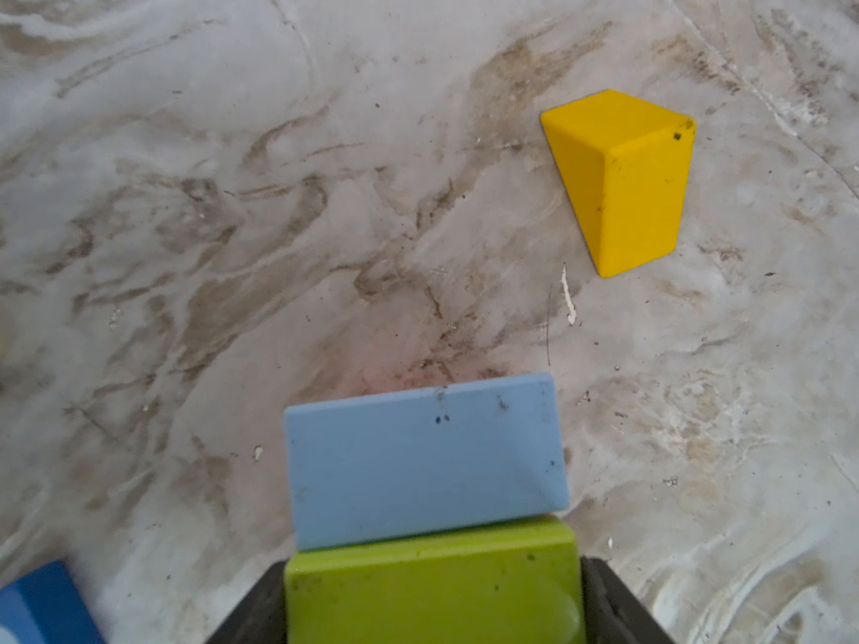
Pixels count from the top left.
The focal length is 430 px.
Q1. If you subtract the horizontal image position of the lime slab @ (436, 624) from that of the yellow wedge, measured from the left edge, is the result positive?
A1. yes

Q2. Poking the lime slab @ (436, 624) so it drifts away from the yellow wedge: right or left side, as the camera sees it?
A2. right

Q3. Applying a synthetic depth-of-field filter focused right near the lens, which would lose less detail, the yellow wedge or the lime slab @ (436, 624)?
A3. the lime slab

Q4. If x increases rightward in the image, is the image x of the blue cube @ (7, 637) minus the image x of the light blue slab @ (426, 461) negative or positive?
A4. negative

Q5. If objects were handed over in order from the top of the image to the bottom, which of the blue cube @ (7, 637) or the yellow wedge would be handed over first?
A5. the yellow wedge

